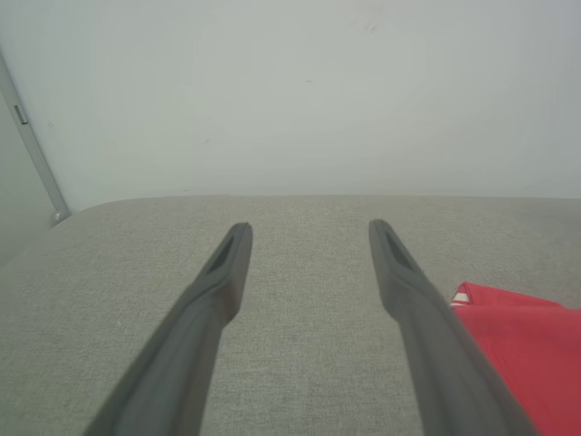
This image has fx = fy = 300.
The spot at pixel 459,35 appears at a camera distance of 49 cm.
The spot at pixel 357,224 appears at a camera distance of 40 cm.
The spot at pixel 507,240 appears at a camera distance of 35 cm.
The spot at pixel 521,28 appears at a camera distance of 47 cm.
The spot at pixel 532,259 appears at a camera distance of 31 cm.
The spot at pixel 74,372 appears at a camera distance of 24 cm.
